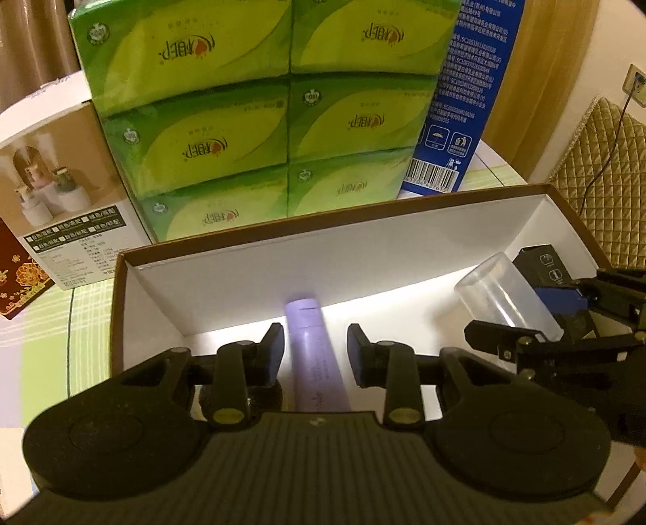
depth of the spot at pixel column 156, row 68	13.3 centimeters
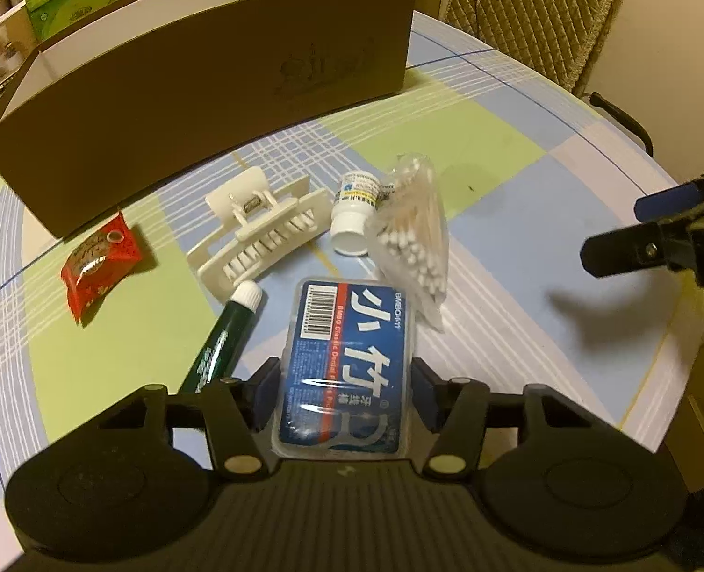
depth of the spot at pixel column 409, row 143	25.5 centimeters
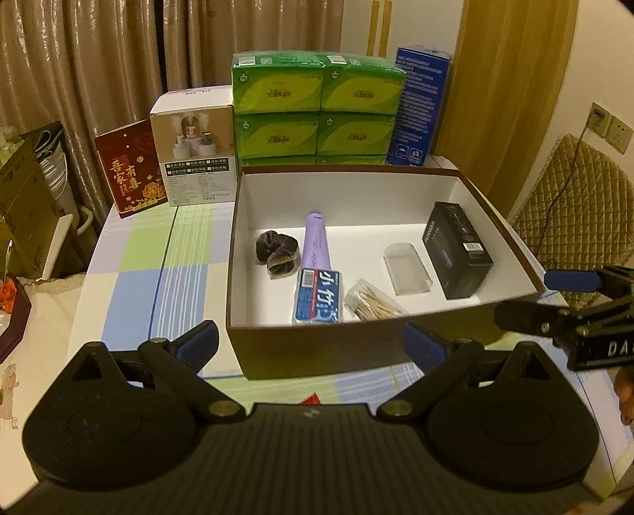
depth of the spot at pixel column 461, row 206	42.0 centimeters
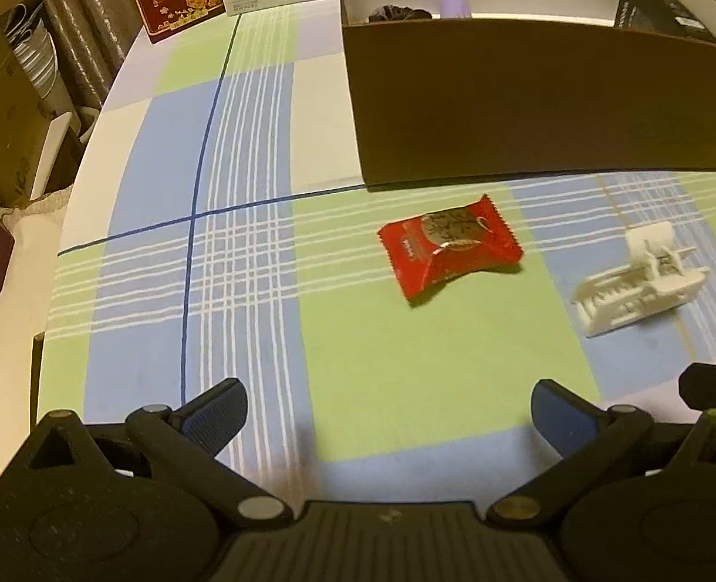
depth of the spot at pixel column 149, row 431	8.6 centimeters
